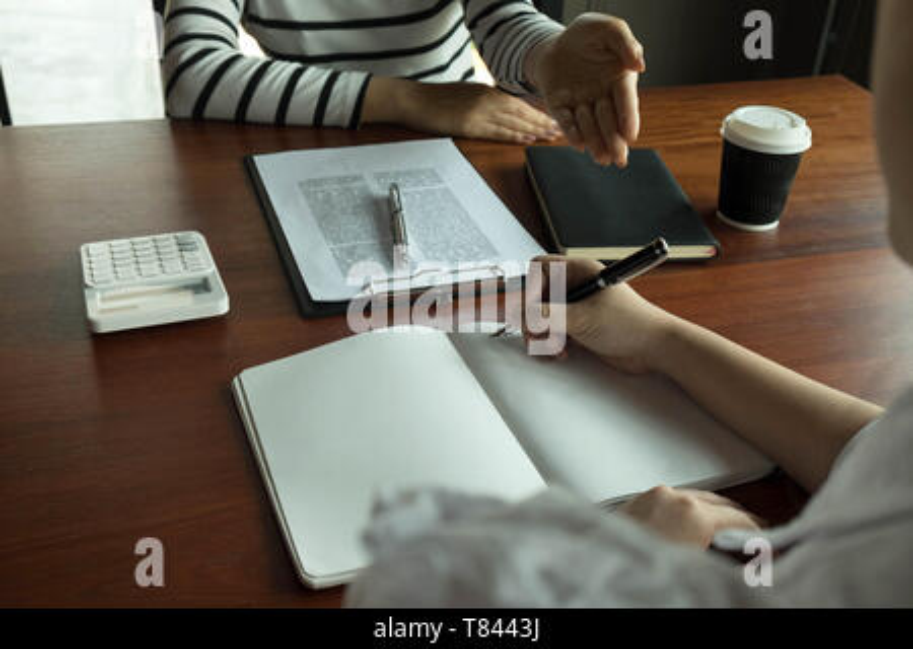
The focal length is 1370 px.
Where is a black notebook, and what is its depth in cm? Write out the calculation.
Position in the image: (615, 205)
Edges: (530, 179), (719, 244)
Size in pixels = √((719 − 530)² + (244 − 179)²) = 200 px
True size ≈ 18.8 cm
Distance from the camera = focal length × true size ÷ size in pixels = 1370 × 18.8 ÷ 200 = 128.8 cm
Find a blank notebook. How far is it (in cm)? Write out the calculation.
Position in the image: (463, 435)
Edges: (252, 439), (755, 451)
Size in pixels = √((755 − 252)² + (451 − 439)²) = 503 px
True size ≈ 36.8 cm
Distance from the camera = focal length × true size ÷ size in pixels = 1370 × 36.8 ÷ 503 = 100.2 cm
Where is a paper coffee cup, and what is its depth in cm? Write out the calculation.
Position in the image: (759, 165)
Edges: (743, 228), (774, 108)
Size in pixels = √((774 − 743)² + (228 − 108)²) = 124 px
True size ≈ 11.4 cm
Distance from the camera = focal length × true size ÷ size in pixels = 1370 × 11.4 ÷ 124 = 126.0 cm
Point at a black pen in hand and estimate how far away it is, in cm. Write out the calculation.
Position in the image: (623, 270)
Edges: (565, 301), (668, 246)
Size in pixels = √((668 − 565)² + (301 − 246)²) = 117 px
True size ≈ 9.5 cm
Distance from the camera = focal length × true size ÷ size in pixels = 1370 × 9.5 ÷ 117 = 111.2 cm
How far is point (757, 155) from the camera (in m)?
1.259
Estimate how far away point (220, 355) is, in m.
1.090
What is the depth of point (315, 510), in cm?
93.5
